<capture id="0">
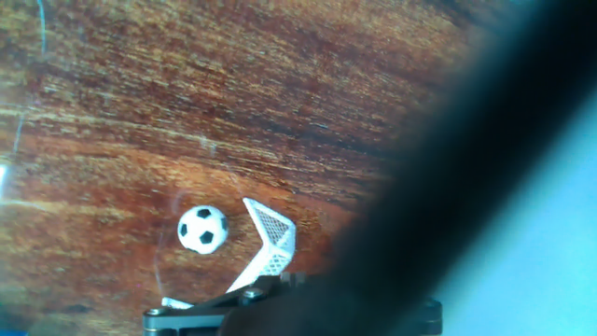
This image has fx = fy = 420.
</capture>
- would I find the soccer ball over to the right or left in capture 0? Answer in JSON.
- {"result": "left"}
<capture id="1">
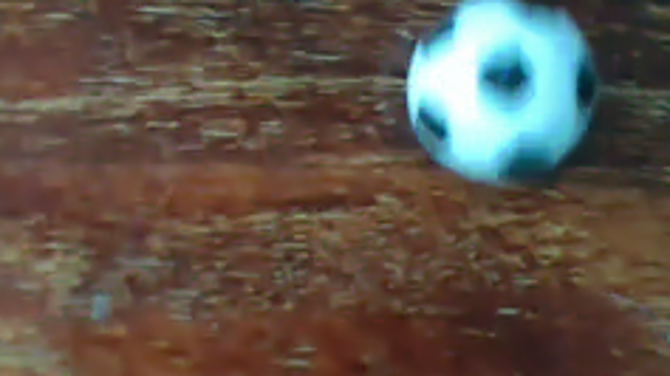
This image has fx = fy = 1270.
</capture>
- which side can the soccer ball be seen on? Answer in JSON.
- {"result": "right"}
